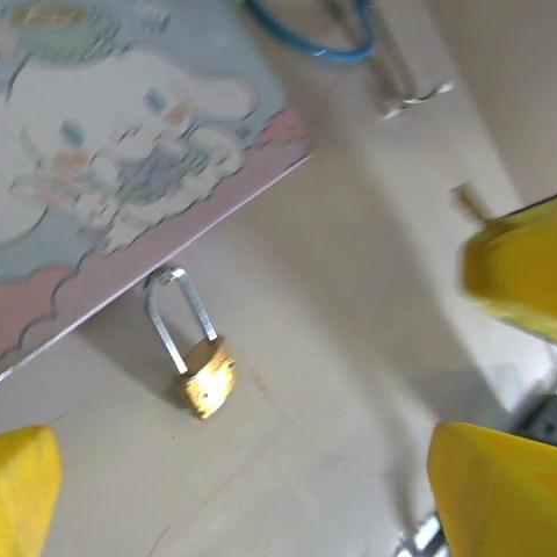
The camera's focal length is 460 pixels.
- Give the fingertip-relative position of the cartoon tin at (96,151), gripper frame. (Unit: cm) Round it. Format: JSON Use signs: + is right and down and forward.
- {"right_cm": -4, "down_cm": -5, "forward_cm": 7}
